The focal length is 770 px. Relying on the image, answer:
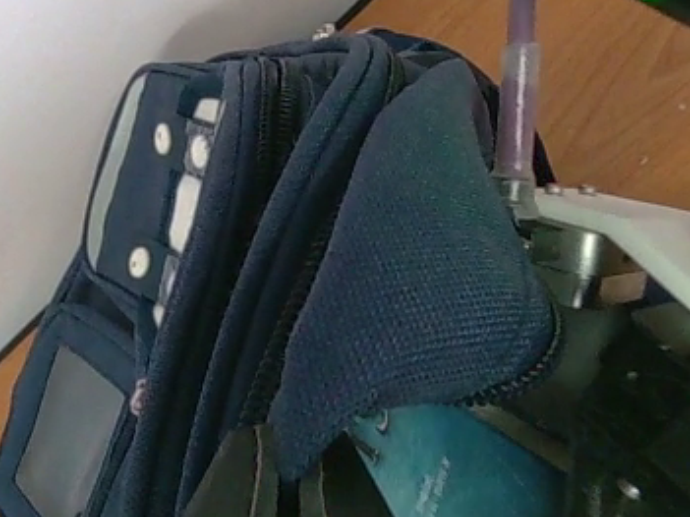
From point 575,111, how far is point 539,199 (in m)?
0.26

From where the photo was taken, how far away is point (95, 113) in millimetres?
507

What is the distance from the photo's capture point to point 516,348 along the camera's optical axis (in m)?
0.11

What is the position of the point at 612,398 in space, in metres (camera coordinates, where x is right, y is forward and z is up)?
(0.059, 0.179, -0.031)

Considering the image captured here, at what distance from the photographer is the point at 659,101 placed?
1.406ft

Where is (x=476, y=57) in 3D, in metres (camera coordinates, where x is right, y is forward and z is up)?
(0.084, 0.490, 0.128)

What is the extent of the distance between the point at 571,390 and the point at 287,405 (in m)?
0.14

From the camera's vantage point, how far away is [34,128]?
489 mm

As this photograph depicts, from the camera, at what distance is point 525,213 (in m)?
0.21

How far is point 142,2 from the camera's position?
46.7 cm

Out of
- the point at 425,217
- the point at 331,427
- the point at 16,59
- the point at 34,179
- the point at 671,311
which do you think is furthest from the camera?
the point at 34,179

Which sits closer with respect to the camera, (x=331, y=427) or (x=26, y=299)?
(x=331, y=427)

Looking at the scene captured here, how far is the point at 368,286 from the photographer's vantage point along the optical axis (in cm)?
10.9

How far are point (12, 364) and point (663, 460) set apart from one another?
1.786 ft

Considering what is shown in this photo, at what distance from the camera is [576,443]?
0.642 feet

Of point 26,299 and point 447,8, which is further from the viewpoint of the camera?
point 26,299

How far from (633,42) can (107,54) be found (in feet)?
1.06

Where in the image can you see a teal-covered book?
(480, 480)
